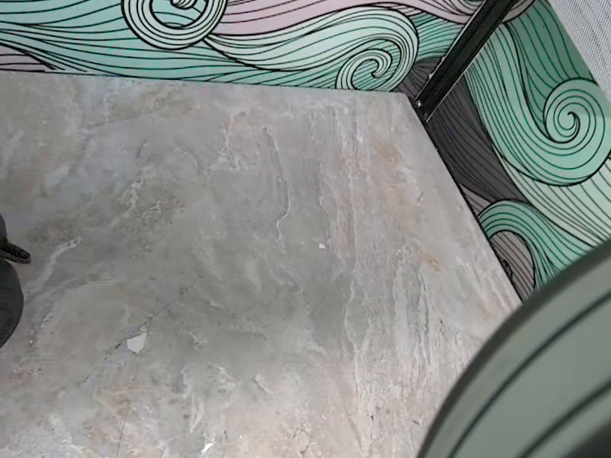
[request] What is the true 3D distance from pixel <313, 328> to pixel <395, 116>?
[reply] 43 centimeters.
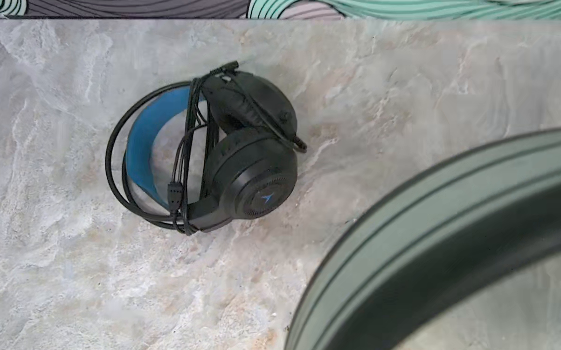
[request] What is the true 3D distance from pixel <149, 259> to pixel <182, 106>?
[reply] 19 centimeters.
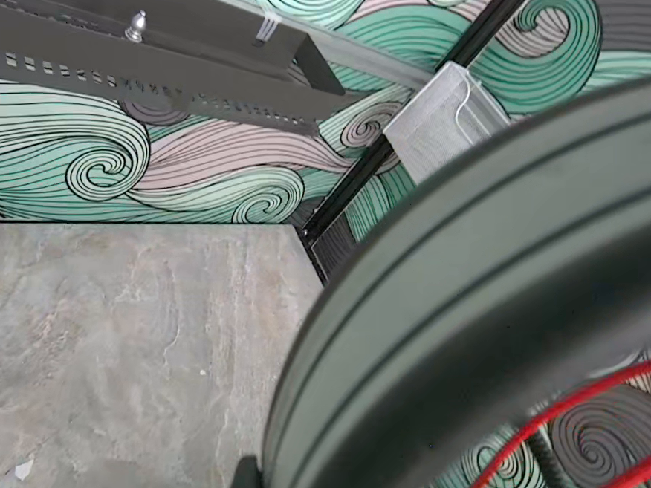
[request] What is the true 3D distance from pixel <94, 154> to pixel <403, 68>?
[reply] 48 centimeters.
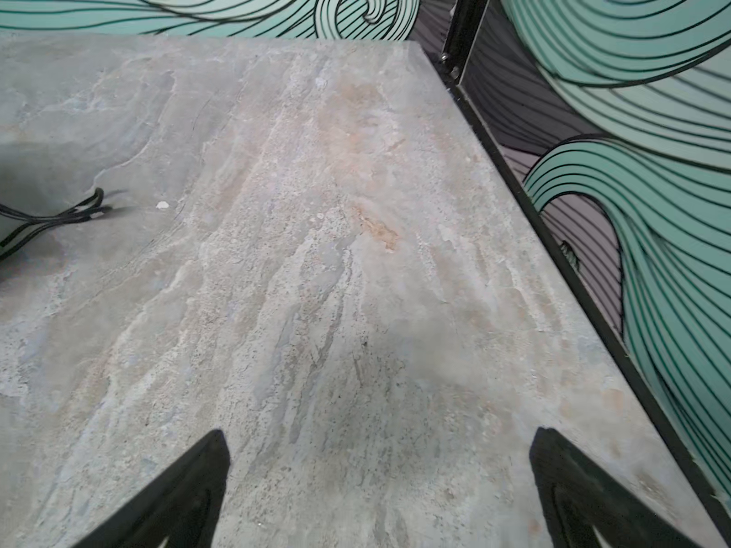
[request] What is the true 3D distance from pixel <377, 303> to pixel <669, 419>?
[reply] 27 centimeters.
